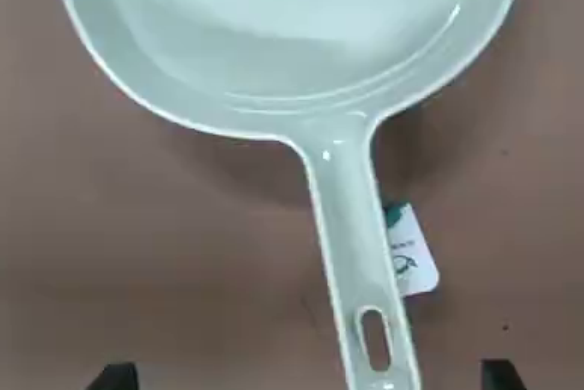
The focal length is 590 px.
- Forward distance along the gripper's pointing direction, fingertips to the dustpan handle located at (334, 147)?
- That'd be 4.5 in.
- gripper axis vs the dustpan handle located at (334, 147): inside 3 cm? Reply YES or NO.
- NO.
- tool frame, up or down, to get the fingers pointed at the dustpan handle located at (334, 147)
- Move up.
